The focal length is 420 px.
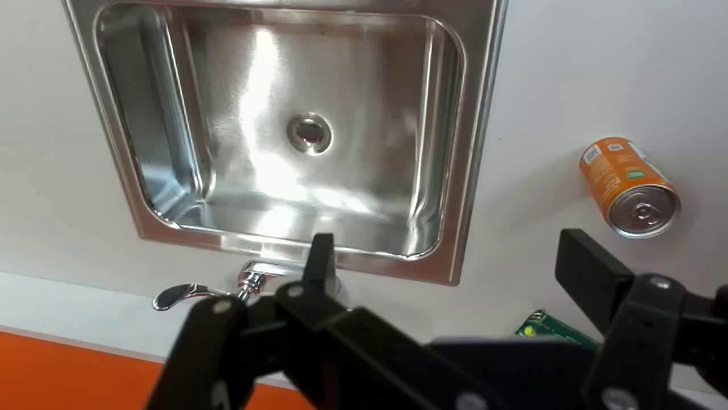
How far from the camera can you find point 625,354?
8.1cm

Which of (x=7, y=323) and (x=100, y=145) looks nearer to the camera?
(x=100, y=145)

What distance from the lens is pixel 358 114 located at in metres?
0.57

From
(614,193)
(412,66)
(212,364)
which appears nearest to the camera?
(212,364)

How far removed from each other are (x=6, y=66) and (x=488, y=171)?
614mm

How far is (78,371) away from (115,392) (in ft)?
0.24

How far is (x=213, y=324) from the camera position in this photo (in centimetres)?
10.0

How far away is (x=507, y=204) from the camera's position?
19.05 inches

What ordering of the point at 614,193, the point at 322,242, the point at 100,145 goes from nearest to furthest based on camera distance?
the point at 322,242 → the point at 614,193 → the point at 100,145

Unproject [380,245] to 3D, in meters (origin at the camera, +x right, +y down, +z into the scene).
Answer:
(0.017, 0.063, 0.577)

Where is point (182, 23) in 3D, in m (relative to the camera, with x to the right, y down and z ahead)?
(-0.244, -0.232, 0.547)

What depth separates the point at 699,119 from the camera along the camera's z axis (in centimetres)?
39.9

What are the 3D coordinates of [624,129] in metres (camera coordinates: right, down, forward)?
(0.258, -0.071, 0.417)

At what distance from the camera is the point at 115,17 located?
48.7 centimetres

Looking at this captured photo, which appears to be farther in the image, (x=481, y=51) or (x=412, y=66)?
(x=412, y=66)

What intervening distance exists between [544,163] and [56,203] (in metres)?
0.69

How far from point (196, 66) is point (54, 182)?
0.28m

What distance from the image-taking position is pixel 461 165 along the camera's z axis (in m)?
0.47

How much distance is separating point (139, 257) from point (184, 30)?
0.35m

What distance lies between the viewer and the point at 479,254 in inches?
20.72

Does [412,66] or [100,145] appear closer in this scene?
[412,66]

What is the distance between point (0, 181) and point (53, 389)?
0.32 m

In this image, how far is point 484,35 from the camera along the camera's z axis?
1.302ft
